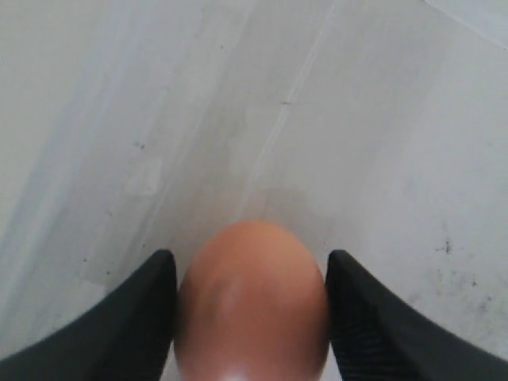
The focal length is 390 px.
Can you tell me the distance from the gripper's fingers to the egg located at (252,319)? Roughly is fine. 3 centimeters
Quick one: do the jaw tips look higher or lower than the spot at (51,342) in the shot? higher
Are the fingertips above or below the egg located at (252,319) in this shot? above
